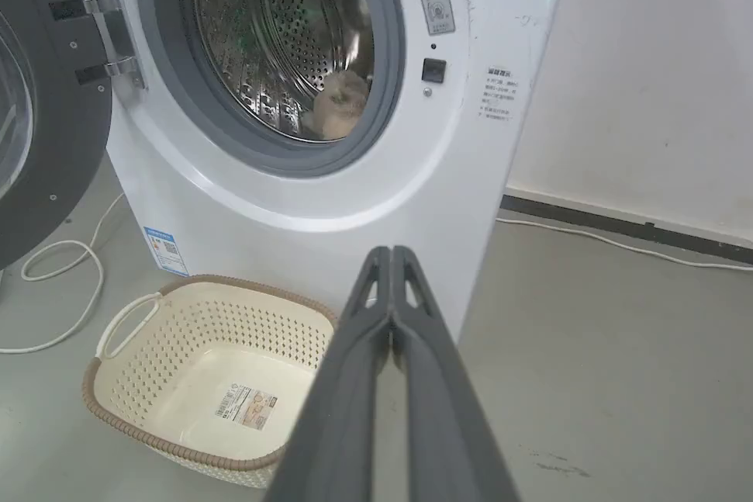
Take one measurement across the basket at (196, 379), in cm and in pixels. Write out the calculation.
Actual span ≈ 25.5 cm
Edge pixels: (165, 456), (239, 280)
Span in the image = √((239 − 165)² + (456 − 280)²) = 191 px
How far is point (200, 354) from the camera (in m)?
0.646
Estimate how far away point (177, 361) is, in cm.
61.3
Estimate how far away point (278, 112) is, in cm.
78.4
